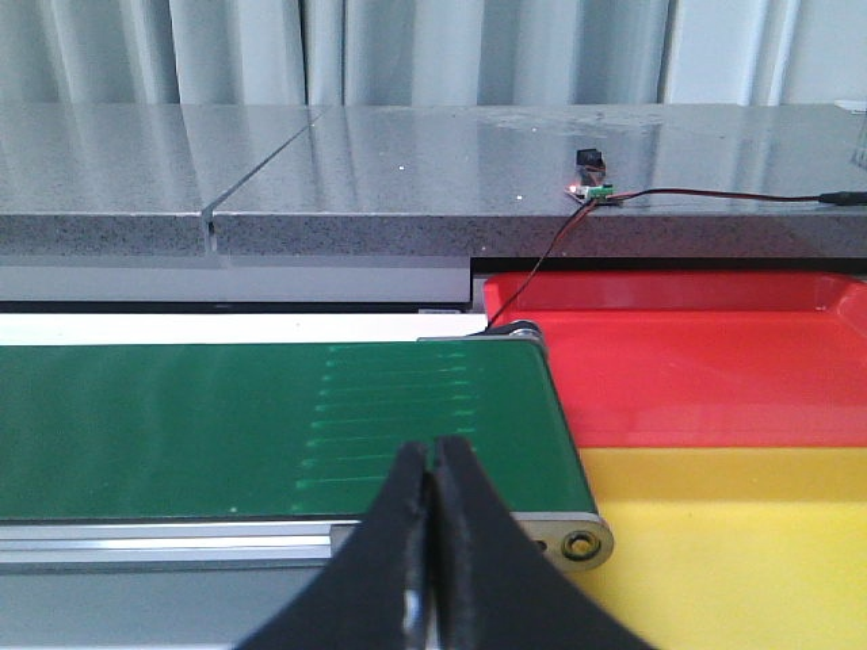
### If only the gripper can move, must it move right to line up with the yellow tray located at column 741, row 549? Answer in JSON.
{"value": true}

### Considering only the image's vertical axis, to reach the yellow tray located at column 741, row 549, which way does the red tray located at column 669, row 359 need to move? Answer in JSON.
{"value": "down"}

### To line up with the red tray located at column 669, row 359, should the gripper slide right or left? Answer in JSON.
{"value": "right"}

### Is 60 centimeters forward too far, in the sense that the gripper's fingertips would go past the red tray located at column 669, row 359? Answer in JSON.
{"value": true}

### camera-relative depth of the yellow tray located at column 741, row 549 versus the red tray located at column 669, row 359: closer or farther? Answer in JSON.
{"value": "closer"}

